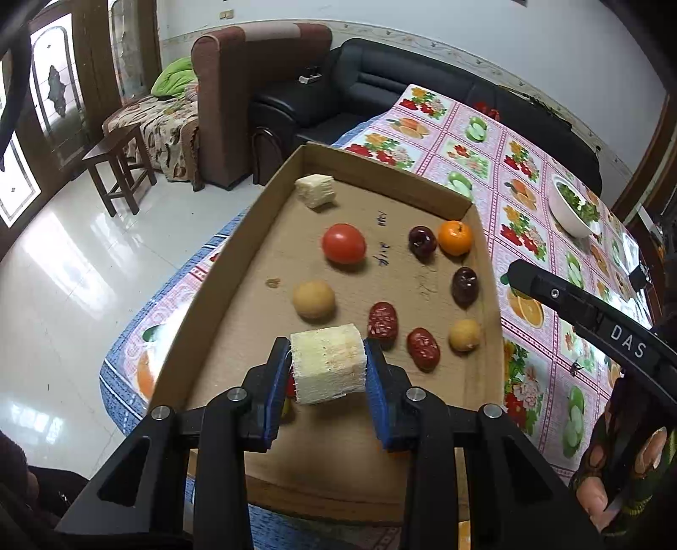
1. From where the camera is, is the brown armchair seen at 254,85 the more distant one compared to the black sofa seen at 381,85?
A. Yes
B. No
B
2. how far away is the shallow cardboard tray seen at 237,271 from the camera in this shot
A. 7.4 inches
B. 12.3 inches
A
3. I want to know how far the tomato seen at 344,243 is from the black sofa seen at 381,85.
A. 89.8 inches
B. 137.6 inches
C. 38.2 inches
D. 58.6 inches
D
4. Compute the depth of the surface at 474,271 in camera coordinates.
A. 4.3 inches
B. 8.7 inches
C. 17.8 inches
D. 36.4 inches
B
5. How much larger is the depth of the tomato seen at 344,243 than that of the pale sugarcane chunk seen at 328,364?
A. 5.7 inches
B. 2.3 inches
C. 3.6 inches
D. 1.5 inches
C
6. How much distance separates the camera from the surface at 248,301?
A. 7.4 inches
B. 14.5 inches
A
